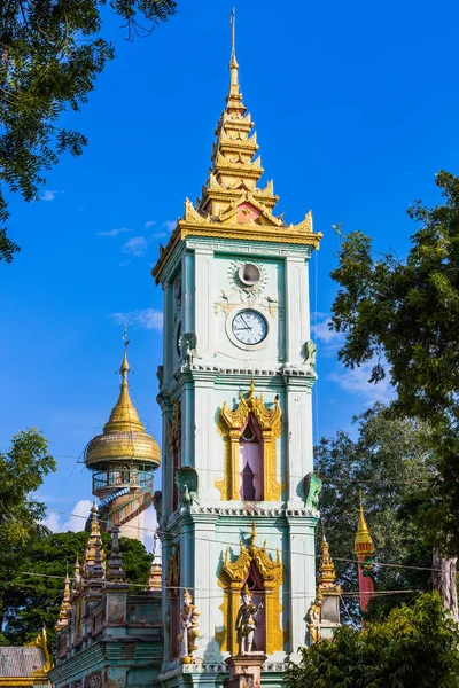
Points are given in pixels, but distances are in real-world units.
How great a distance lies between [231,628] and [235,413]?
4.95 m

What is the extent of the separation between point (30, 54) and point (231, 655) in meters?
17.1

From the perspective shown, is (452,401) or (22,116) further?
(452,401)

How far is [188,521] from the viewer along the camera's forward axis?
2706 centimetres

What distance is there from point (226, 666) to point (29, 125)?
54.1 ft

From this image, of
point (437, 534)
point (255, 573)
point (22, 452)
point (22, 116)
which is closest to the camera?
point (22, 116)

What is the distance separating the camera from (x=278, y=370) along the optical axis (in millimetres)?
28609

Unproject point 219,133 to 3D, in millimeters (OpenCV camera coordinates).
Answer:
(-266, -5739, 32344)

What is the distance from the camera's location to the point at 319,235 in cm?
2955

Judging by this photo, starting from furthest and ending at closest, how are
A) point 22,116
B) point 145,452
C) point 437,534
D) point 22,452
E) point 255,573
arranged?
point 145,452 > point 255,573 > point 22,452 > point 437,534 > point 22,116

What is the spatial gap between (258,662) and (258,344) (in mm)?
7819

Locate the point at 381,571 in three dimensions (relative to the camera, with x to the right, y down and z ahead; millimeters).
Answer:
(5406, 8098, 42188)

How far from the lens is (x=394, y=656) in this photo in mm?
19859

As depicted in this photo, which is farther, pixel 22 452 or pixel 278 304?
pixel 278 304

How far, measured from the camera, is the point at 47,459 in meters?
20.3

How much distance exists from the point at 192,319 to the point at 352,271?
10.9m

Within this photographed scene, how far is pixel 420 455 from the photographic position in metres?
43.5

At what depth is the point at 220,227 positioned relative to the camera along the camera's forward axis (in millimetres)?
28891

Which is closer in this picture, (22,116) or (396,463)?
(22,116)

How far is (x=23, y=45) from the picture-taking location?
12.3 metres

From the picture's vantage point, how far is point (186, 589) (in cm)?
2641

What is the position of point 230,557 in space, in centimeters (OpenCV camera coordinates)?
(1, 488, 2706)

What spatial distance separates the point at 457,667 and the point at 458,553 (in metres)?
3.89
